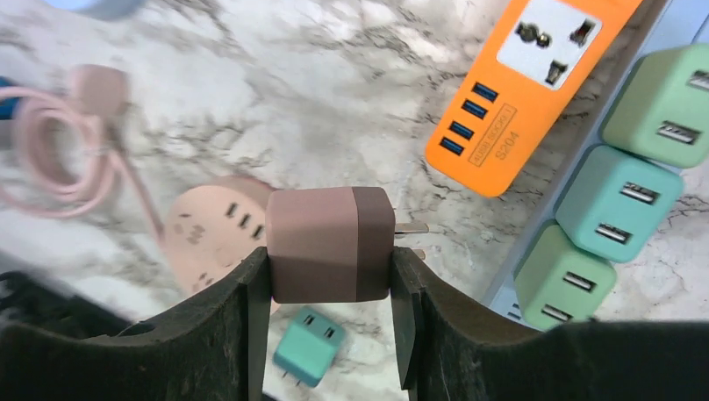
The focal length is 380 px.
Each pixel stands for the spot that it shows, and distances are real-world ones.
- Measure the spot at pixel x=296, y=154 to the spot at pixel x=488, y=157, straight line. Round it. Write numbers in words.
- thirteen centimetres
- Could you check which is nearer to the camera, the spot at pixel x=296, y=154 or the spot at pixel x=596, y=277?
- the spot at pixel x=596, y=277
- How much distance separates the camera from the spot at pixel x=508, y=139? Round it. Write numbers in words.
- nineteen centimetres
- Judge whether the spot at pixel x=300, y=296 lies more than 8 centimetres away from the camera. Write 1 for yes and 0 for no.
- 1
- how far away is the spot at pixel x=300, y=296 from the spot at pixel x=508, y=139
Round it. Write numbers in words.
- thirteen centimetres
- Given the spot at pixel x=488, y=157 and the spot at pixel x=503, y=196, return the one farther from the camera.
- the spot at pixel x=503, y=196
